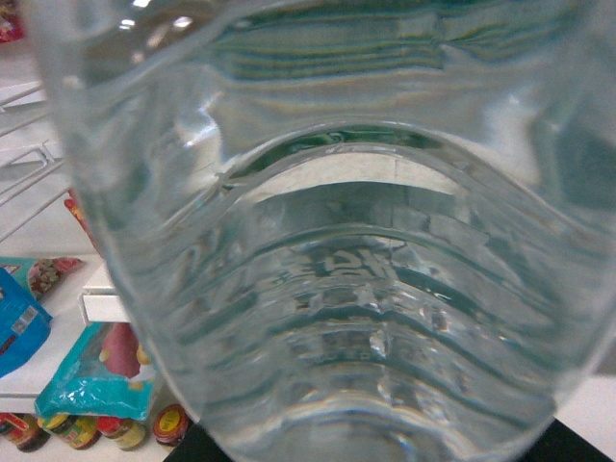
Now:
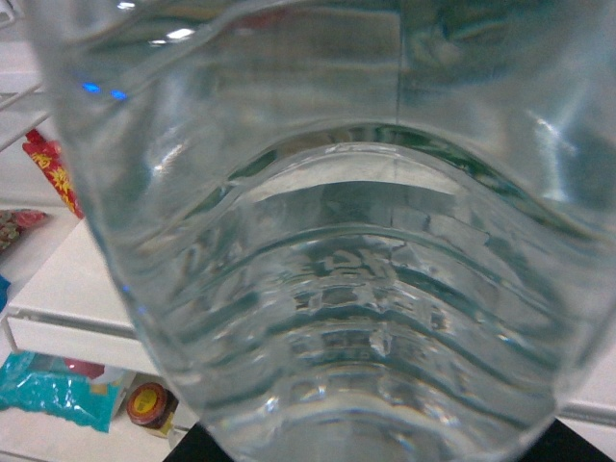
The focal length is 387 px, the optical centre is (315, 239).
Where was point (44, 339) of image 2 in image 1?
[110, 308]
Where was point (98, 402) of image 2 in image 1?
[136, 396]
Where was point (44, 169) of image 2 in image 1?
[81, 220]
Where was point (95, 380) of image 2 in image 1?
[133, 379]
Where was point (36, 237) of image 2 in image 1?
[72, 279]
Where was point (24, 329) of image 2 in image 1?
[95, 302]
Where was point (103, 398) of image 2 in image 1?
[140, 393]
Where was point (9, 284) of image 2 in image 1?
[51, 318]
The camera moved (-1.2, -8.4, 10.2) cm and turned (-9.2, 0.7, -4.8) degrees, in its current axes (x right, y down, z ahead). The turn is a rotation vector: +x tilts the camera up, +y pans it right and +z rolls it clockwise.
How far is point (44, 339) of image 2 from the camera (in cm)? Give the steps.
In image 1: (110, 308)
Lens distortion: small
Without the rotation = (110, 308) rotated by (9.2, -0.7, 4.8) degrees = (104, 228)
Parallax in y = 228 − 339 = -111 px
Pixels from centre = 228 − 239 = -11 px
Depth = (focal length × move down − pixels from centre × move ahead) / parallax = (387 × (-8.4) − (-11) × 10.2) / (-111) = (-3250.8 − (-112.2)) / (-111) = -3138.6 / (-111) = 28.3 cm
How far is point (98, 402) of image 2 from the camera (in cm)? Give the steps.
In image 1: (136, 396)
Lens distortion: small
Without the rotation = (136, 396) rotated by (9.2, -0.7, 4.8) degrees = (129, 313)
Parallax in y = 313 − 402 = -89 px
Pixels from centre = 313 − 239 = 74 px
Depth = (focal length × move down − pixels from centre × move ahead) / parallax = (387 × (-8.4) − 74 × 10.2) / (-89) = (-3250.8 − 754.8) / (-89) = -4005.6 / (-89) = 45.0 cm
